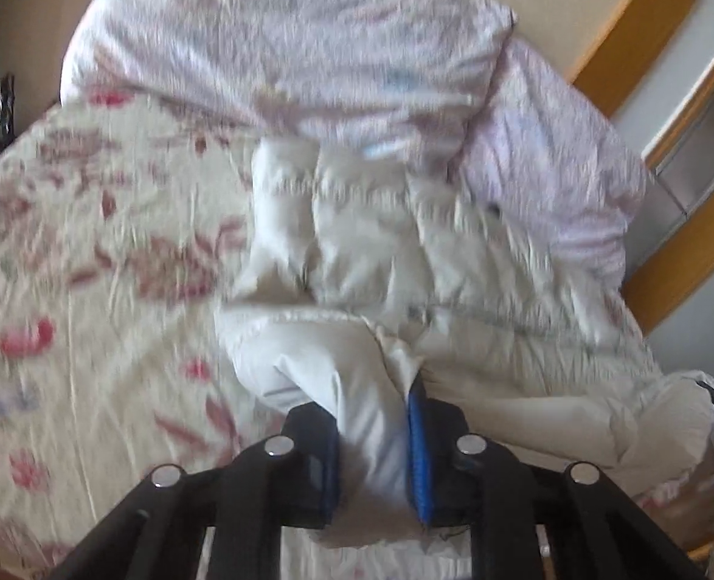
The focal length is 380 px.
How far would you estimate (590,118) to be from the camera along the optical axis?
0.586m

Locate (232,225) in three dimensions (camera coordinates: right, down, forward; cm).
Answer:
(-12.1, -6.2, 34.1)

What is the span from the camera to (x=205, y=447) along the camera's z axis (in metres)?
0.204

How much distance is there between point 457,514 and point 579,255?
2.570 feet

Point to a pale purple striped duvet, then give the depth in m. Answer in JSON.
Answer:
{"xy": [287, 19], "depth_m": 0.424}

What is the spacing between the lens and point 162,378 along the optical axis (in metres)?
0.219

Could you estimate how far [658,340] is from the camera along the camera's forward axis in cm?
153.5

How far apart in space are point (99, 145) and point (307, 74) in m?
0.295

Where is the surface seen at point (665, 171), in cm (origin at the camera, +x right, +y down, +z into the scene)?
(131.2, -50.2, 111.9)

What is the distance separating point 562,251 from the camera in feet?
2.225

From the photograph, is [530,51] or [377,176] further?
[530,51]

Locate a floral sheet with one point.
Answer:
[44, 249]

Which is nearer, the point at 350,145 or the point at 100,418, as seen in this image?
the point at 100,418

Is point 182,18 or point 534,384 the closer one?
point 534,384

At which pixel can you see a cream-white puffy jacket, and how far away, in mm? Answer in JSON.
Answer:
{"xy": [440, 262], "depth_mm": 325}

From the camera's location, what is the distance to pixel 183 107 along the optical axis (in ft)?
1.431

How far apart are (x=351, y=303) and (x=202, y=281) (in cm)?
12.3

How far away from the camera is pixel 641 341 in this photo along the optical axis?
672mm

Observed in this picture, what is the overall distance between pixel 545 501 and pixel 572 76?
85.7cm

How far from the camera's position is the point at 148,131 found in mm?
372
